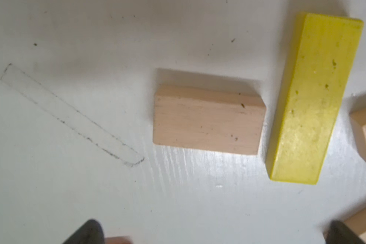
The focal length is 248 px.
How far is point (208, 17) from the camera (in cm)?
12.7
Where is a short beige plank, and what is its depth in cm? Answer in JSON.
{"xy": [209, 121], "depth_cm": 13.2}
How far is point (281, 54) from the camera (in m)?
0.134
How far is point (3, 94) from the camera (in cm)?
14.0
